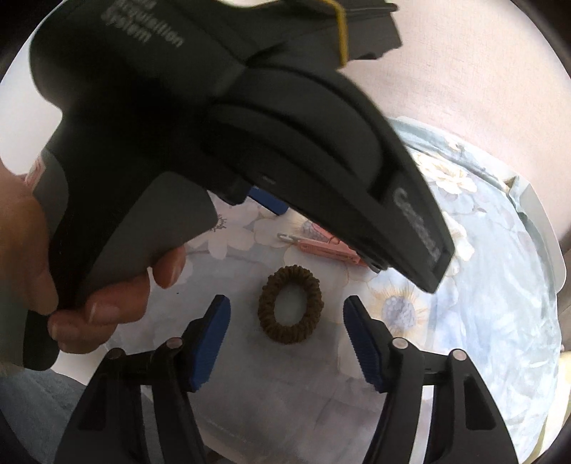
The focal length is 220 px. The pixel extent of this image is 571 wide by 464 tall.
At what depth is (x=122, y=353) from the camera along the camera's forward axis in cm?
6.8

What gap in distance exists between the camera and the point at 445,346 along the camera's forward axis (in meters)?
0.103

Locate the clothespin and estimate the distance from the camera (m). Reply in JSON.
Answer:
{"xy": [328, 248], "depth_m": 0.153}

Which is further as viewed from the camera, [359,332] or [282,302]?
[282,302]

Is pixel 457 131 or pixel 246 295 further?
pixel 457 131

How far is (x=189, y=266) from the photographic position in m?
0.158

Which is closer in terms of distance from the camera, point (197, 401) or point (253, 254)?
point (197, 401)

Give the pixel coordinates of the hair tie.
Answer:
(291, 303)

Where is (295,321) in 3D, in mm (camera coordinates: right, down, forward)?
(7, 49, 127)

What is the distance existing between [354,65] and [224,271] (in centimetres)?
31.1

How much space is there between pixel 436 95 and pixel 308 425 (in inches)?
14.35

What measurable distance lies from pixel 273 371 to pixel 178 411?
0.078 meters

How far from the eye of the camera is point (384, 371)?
6.3cm

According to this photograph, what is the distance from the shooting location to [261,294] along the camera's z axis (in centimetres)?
14.3

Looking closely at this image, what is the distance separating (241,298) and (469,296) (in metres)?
0.173

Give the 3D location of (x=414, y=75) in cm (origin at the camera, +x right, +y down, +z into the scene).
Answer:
(17.2, -21.7, 19.0)

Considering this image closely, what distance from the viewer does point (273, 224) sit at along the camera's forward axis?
17.9 centimetres

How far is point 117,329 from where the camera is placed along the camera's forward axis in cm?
12.4

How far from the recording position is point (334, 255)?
153 mm
